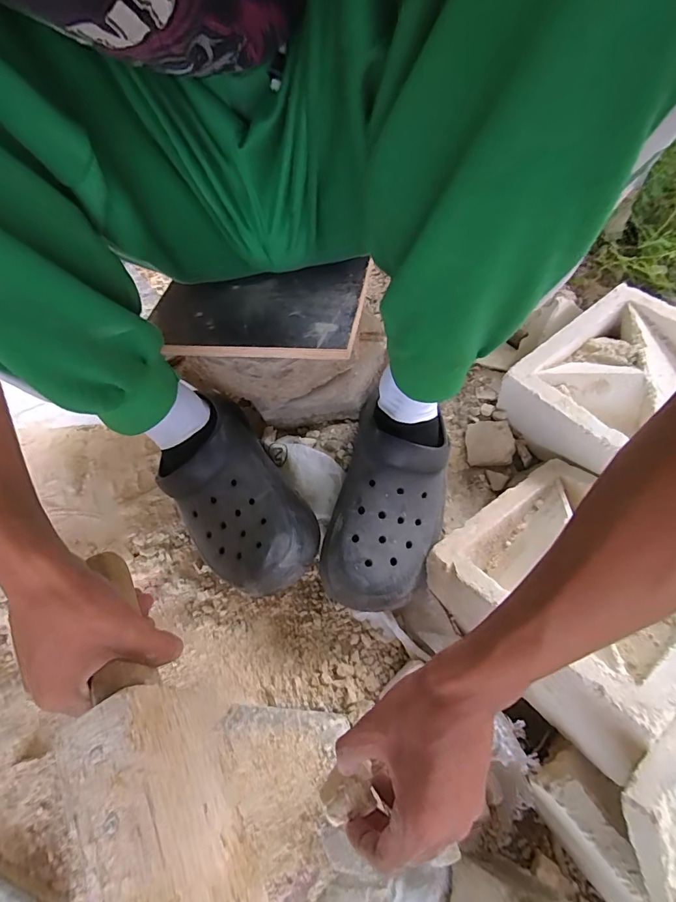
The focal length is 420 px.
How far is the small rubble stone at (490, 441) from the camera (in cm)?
51.8
